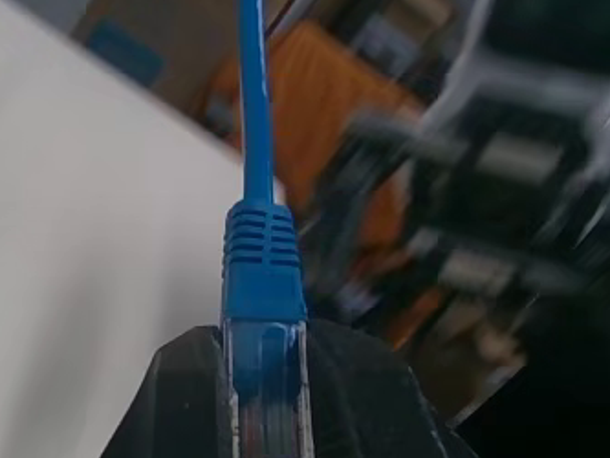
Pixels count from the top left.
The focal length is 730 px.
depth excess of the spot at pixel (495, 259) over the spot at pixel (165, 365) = 14.2cm
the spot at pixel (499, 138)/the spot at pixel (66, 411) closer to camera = the spot at pixel (499, 138)
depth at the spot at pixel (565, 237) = 21.8cm
